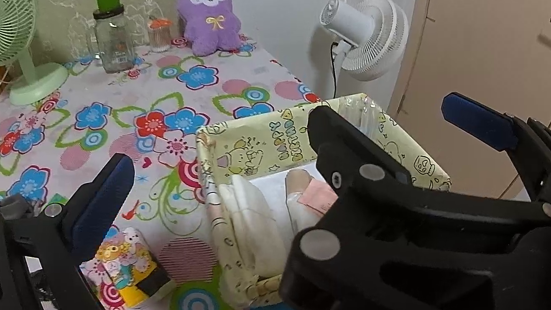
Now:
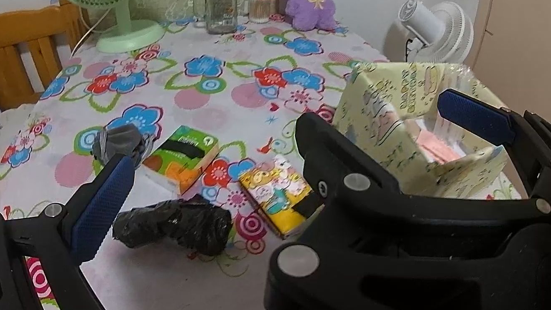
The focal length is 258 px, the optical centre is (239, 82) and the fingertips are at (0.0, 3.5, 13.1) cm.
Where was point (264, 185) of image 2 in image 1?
[112, 260]
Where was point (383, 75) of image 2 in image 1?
[240, 133]
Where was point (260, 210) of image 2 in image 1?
[113, 282]
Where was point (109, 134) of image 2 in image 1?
[1, 205]
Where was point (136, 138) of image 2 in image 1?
[22, 207]
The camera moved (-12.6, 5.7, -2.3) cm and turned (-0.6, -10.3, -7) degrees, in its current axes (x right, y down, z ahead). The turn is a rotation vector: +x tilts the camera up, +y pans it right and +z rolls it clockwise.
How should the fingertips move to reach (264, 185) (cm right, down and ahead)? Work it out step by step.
In image 1: (112, 260)
Lens distortion: too large to triangulate
Depth by eye ≈ 22.1 cm
Right of the camera ≈ 2.2 cm
Down from the camera ≈ 9.3 cm
Offset = (right, down, depth) - fingertips = (2.2, 9.3, 22.1) - (0.0, 3.5, 13.1) = (2.2, 5.8, 9.0) cm
Would the fingertips close on that exact spot? no
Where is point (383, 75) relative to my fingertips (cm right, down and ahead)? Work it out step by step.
In image 1: (240, 133)
Lens distortion: too large to triangulate
Depth by eye ≈ 26.2 cm
Right of the camera ≈ 16.5 cm
Down from the camera ≈ -0.9 cm
Offset = (right, down, depth) - fingertips = (16.5, -0.9, 26.2) - (0.0, 3.5, 13.1) = (16.5, -4.4, 13.1) cm
Would the fingertips close on that exact spot? no
